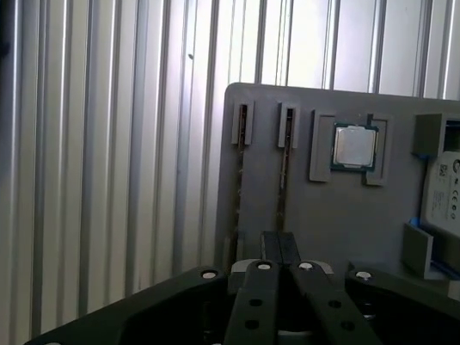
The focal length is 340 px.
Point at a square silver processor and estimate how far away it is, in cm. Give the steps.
Position in the image: (353, 141)
Edges: (352, 167), (356, 125)
Size in pixels = √((356 − 352)² + (167 − 125)²) = 42 px
True size ≈ 3.4 cm
Distance from the camera = focal length × true size ÷ size in pixels = 340 × 3.4 ÷ 42 = 27.5 cm
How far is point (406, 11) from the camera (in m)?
0.282
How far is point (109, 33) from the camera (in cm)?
28.0
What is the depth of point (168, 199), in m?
0.291
